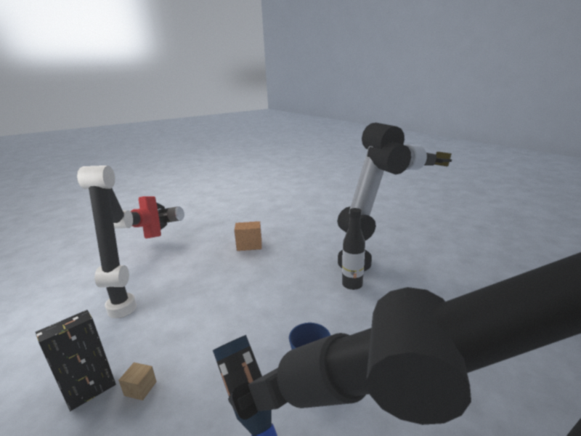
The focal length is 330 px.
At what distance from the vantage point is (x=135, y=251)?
3.924ft

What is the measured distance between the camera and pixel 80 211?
5.200 ft

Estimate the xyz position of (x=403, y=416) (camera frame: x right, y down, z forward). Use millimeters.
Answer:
(69, 120, 203)

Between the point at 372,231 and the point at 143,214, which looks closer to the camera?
the point at 372,231

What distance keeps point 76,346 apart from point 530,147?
274.1cm

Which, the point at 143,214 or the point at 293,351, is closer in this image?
the point at 293,351

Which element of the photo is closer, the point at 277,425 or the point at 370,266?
the point at 277,425

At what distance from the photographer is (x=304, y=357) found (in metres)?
0.28

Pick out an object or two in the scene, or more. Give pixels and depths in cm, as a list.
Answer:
- cube [137, 381]: 63.6 cm
- bottle [354, 253]: 89.3 cm
- box [248, 235]: 114.9 cm

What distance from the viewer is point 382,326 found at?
21.5 cm

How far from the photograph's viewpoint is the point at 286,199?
1616mm

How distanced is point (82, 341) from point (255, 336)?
13.88 inches

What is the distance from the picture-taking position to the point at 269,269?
105.2 centimetres

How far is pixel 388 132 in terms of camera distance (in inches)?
34.66

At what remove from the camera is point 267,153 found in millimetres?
2518

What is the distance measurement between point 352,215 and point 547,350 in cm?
51.0

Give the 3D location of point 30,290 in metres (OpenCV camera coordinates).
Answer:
(-0.780, 0.217, 1.003)

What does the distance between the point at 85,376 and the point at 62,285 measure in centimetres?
50.4
